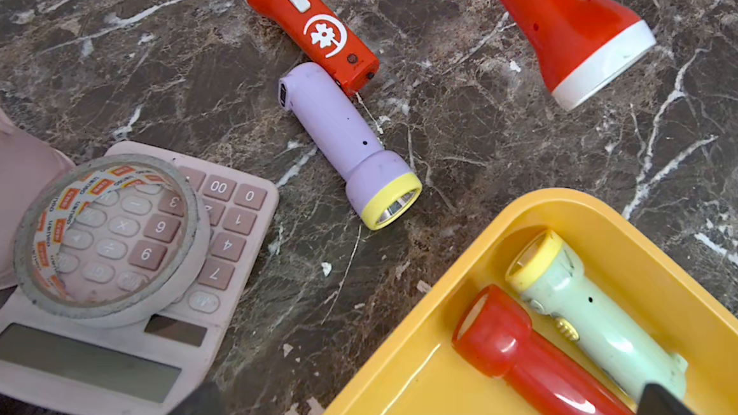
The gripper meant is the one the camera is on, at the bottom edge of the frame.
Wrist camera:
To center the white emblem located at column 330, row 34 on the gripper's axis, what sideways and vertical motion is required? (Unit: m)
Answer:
The in-plane displacement from the gripper axis to the white emblem located at column 330, row 34 amounts to 0.074m left and 0.023m up.
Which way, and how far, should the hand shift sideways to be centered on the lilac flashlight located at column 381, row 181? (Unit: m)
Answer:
0.031m left to line up with the lilac flashlight located at column 381, row 181.
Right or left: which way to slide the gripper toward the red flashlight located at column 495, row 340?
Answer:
Hmm, right.
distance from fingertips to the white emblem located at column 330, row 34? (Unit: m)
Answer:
Something like 0.269m.
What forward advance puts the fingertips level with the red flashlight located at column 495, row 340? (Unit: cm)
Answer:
11.3cm from the fingertips.
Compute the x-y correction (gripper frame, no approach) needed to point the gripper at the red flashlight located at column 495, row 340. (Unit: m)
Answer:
The sideways and vertical offset from the gripper's axis to the red flashlight located at column 495, row 340 is 0.037m right and 0.108m down.
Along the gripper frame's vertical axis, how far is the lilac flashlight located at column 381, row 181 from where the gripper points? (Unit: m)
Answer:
The TCP, moving up or down in gripper coordinates to center on the lilac flashlight located at column 381, row 181, needs to go 0.044m down.
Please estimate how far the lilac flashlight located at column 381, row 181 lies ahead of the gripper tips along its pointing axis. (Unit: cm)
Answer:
That'd be 17.3cm.
